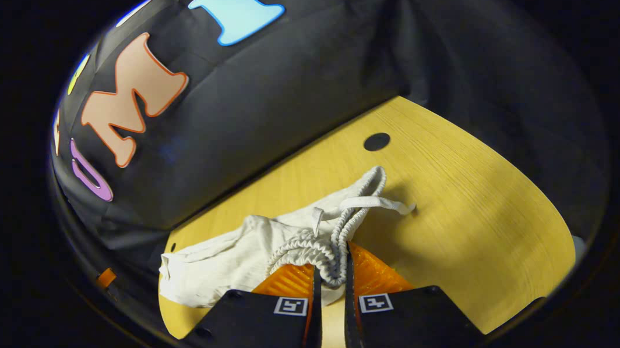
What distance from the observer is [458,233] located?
0.16 m

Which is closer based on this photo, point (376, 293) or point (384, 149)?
point (376, 293)

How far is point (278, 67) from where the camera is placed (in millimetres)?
346

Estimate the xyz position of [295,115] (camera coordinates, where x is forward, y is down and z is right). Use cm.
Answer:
(42.0, -15.6, -3.6)

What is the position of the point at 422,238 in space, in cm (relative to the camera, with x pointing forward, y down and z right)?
(18.6, 9.2, 13.5)

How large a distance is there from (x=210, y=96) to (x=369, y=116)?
41.1 centimetres

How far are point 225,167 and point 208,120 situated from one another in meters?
0.16

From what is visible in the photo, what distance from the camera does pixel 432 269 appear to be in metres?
0.15

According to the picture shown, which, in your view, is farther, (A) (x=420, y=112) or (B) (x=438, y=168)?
(A) (x=420, y=112)

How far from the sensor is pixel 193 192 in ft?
1.74

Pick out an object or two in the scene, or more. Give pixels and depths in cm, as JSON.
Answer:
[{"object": "puffy waist", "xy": [320, 248], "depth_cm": 12.0}]

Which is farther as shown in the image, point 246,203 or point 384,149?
point 246,203

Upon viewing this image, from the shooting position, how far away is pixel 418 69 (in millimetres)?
326

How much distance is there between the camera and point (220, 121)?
40.0 centimetres

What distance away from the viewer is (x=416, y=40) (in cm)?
27.1

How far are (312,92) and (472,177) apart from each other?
37.5cm

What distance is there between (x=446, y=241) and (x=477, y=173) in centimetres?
12.6

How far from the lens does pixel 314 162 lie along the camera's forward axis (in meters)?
0.44
